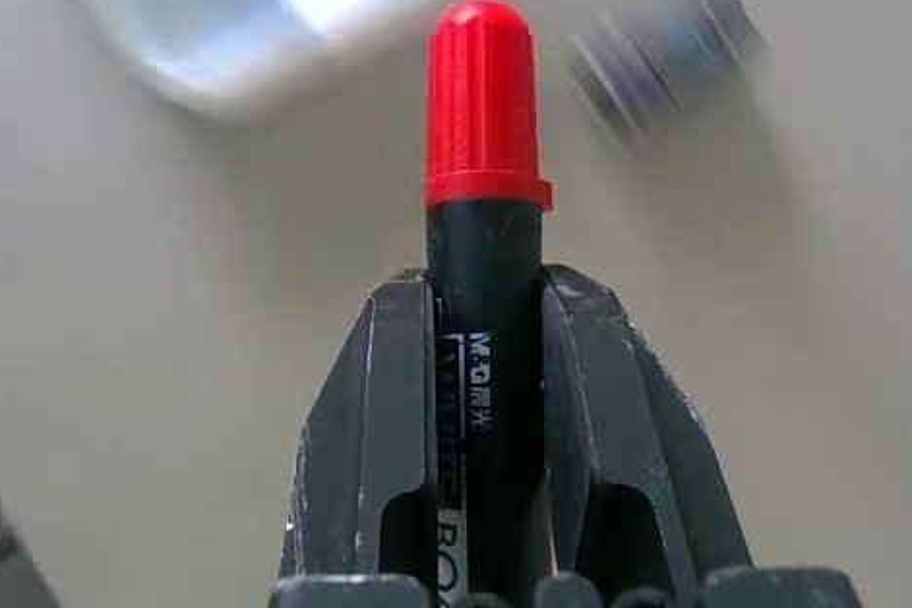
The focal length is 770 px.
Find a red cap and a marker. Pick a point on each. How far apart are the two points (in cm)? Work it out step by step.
Red cap: pixel (481, 59), depth ≈ 12.3 cm
Marker: pixel (488, 198), depth ≈ 11.7 cm
Gap in the image plane ≈ 2.3 cm
Depth gap = 12.3 - 11.7 = 0.6 cm
Straight-line distance = sqrt(gap in the image plane^2 + depth gap^2) = sqrt(2.3^2 + 0.6^2) = 2.4 cm
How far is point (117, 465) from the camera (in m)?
0.186
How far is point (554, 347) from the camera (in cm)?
10.5
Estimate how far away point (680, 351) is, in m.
0.198
